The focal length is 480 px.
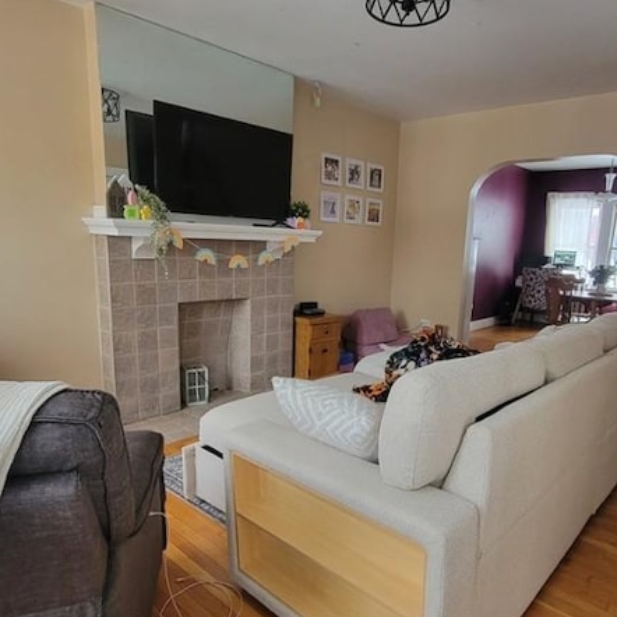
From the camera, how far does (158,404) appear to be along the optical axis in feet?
10.8

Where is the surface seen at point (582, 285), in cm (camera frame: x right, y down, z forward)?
(387, -32, 645)

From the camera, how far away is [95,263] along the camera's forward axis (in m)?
3.09

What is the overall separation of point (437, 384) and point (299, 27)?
2.57 meters

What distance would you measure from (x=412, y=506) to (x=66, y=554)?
2.40ft

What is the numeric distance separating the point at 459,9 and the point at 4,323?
9.71 ft

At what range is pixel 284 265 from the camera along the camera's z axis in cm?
392

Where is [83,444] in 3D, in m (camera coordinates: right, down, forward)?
(-0.43, 0.26, 0.94)

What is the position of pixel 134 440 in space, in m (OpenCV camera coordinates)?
(-0.51, 0.40, 1.46)

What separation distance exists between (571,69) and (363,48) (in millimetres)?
1435

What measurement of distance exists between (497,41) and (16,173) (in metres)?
2.83

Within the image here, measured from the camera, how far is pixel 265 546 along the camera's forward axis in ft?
4.89

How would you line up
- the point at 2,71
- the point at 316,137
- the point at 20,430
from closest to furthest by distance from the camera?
the point at 20,430 → the point at 2,71 → the point at 316,137

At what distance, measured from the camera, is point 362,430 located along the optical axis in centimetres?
129

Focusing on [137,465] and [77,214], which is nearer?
[137,465]

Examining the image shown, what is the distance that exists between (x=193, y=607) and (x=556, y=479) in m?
1.28

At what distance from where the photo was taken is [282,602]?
4.82ft

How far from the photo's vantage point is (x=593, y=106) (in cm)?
371

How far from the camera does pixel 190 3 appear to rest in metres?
2.71

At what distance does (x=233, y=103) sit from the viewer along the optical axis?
3.47 metres

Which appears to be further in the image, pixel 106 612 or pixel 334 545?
pixel 334 545

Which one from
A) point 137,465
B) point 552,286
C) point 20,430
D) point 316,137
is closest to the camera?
point 20,430

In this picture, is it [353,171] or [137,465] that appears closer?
[137,465]
